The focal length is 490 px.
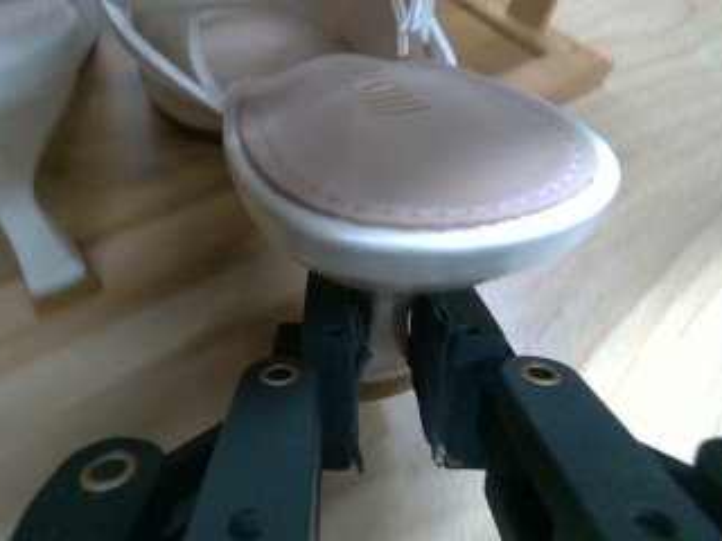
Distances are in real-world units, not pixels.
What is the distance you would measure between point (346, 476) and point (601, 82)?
0.205m

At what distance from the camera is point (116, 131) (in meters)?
0.168

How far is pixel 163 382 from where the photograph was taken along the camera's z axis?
0.122m

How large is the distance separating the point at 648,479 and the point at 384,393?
6.2 centimetres

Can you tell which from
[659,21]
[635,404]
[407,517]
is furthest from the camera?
[659,21]

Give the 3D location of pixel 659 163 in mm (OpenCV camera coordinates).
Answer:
(116, -42, 196)

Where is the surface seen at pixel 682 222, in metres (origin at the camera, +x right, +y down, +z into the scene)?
(0.113, -0.017, 0.178)

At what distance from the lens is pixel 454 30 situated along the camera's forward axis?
9.05 inches

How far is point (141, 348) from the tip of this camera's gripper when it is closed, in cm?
6.4

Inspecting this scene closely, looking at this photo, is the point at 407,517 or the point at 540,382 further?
the point at 407,517

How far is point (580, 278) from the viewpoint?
0.519 feet

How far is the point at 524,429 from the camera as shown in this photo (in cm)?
6.3

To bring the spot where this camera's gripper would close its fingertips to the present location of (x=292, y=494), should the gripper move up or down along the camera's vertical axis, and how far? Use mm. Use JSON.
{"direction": "down", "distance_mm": 16}

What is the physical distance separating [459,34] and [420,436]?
0.186 m

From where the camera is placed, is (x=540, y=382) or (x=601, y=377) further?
(x=601, y=377)

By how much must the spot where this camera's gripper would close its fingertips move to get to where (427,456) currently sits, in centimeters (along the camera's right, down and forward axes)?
(1.3, 3.8, 0.6)

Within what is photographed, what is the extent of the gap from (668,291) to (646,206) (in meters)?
0.038

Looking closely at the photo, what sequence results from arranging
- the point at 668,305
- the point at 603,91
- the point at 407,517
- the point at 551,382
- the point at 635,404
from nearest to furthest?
1. the point at 551,382
2. the point at 407,517
3. the point at 635,404
4. the point at 668,305
5. the point at 603,91

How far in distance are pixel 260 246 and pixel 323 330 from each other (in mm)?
76

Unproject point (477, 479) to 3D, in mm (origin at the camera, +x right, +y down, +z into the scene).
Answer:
(28, 50, 119)

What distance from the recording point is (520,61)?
0.219 metres

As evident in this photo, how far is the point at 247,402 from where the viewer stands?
0.214ft

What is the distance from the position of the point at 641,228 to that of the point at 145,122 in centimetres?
17.9

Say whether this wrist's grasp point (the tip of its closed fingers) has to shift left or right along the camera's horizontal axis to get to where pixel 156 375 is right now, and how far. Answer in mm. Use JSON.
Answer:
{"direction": "left", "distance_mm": 56}

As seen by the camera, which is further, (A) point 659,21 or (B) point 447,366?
(A) point 659,21

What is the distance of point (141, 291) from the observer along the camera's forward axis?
0.134 m

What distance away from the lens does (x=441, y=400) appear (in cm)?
8.1
